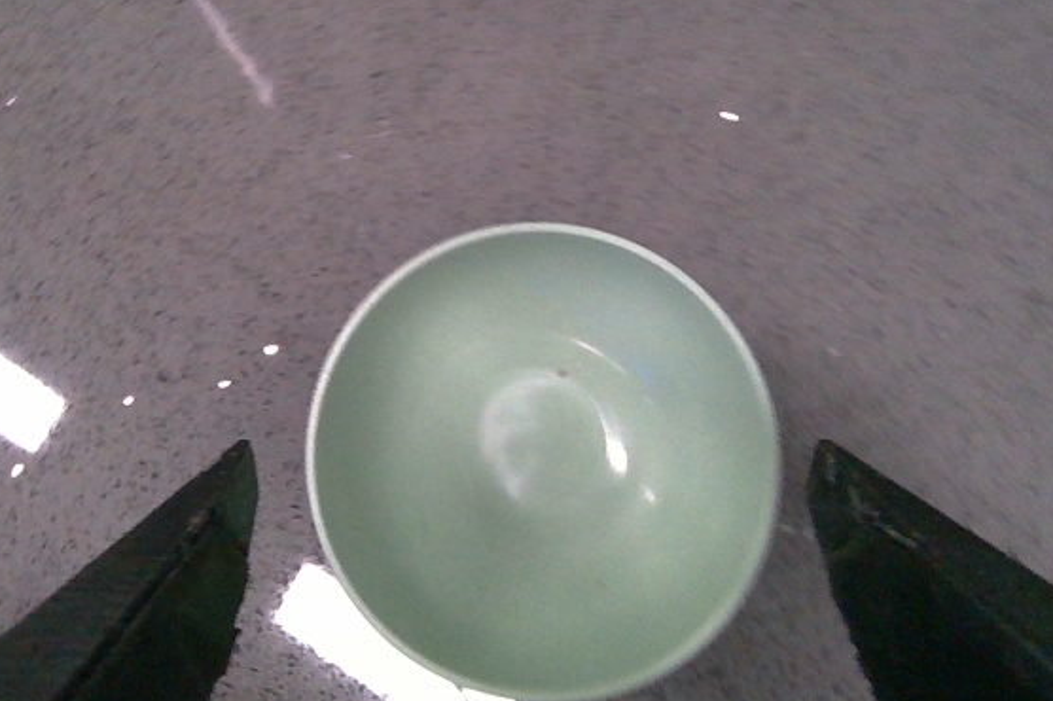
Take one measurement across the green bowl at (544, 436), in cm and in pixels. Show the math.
Physical span ≈ 12.4 cm
Opposite edges: (489, 690), (598, 231)
Apparent span = sqrt((598 - 489)^2 + (690 - 231)^2) = 472 px
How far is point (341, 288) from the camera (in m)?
0.304
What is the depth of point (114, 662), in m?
0.065
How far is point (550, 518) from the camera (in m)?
0.244
